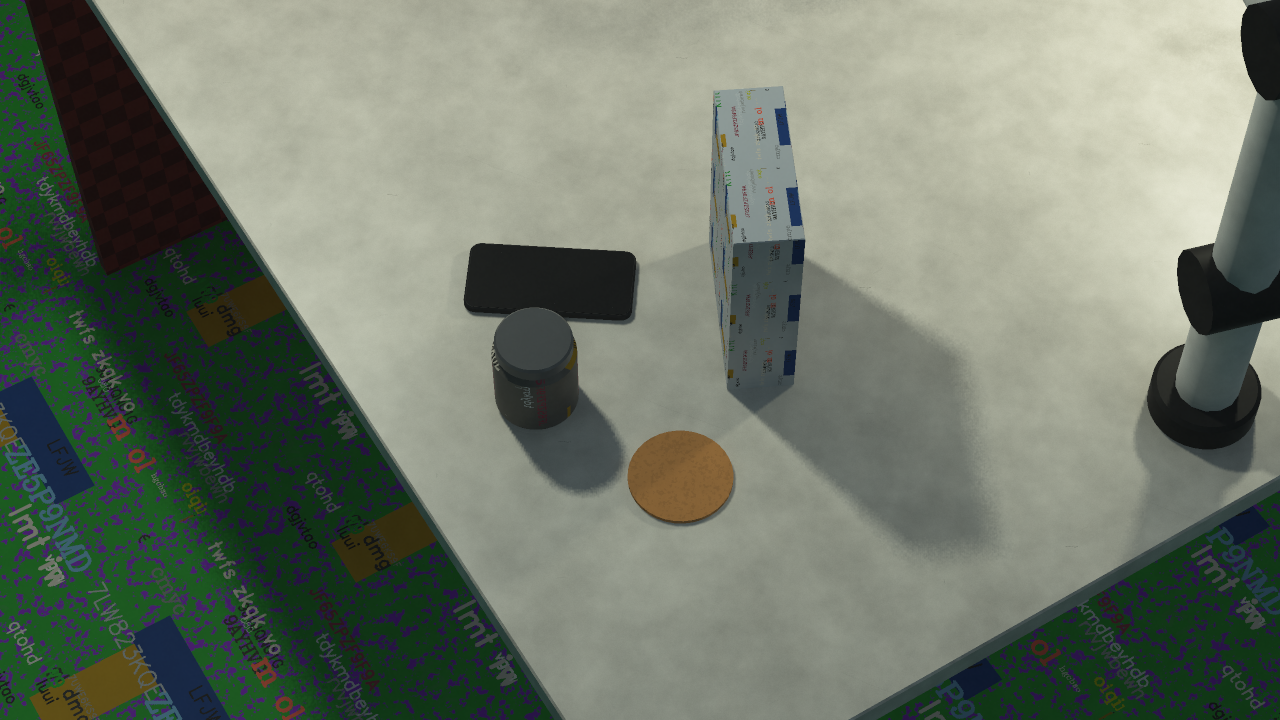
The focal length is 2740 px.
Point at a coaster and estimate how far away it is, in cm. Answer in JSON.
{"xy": [680, 477], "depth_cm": 242.0}
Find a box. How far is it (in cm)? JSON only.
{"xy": [755, 237], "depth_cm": 229.1}
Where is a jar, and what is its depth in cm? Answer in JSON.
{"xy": [535, 368], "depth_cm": 237.4}
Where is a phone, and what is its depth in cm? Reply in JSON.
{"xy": [550, 281], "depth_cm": 253.2}
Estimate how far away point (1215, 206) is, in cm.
258.8
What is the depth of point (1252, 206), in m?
2.178
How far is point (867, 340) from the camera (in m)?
2.504
